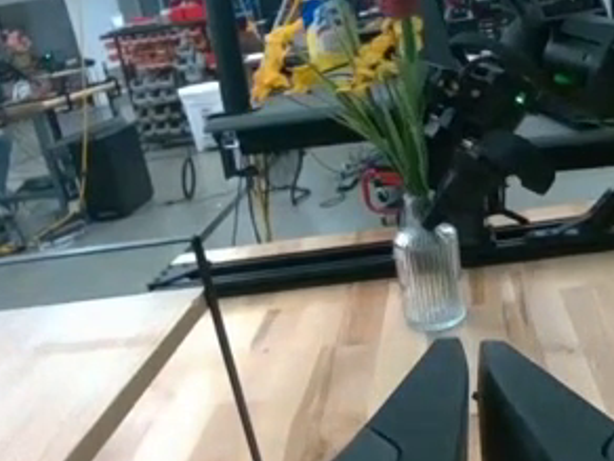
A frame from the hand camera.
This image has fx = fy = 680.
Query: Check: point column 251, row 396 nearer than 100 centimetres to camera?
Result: yes
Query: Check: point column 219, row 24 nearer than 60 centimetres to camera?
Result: no
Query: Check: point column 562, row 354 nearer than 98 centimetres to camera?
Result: yes
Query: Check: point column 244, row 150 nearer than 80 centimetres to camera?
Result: no
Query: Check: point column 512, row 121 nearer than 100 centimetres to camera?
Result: yes
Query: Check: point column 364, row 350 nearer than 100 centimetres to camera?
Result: yes
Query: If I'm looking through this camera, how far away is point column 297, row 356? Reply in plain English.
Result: Looks like 61.8 centimetres.
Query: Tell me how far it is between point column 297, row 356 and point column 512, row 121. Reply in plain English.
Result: ~27.9 centimetres
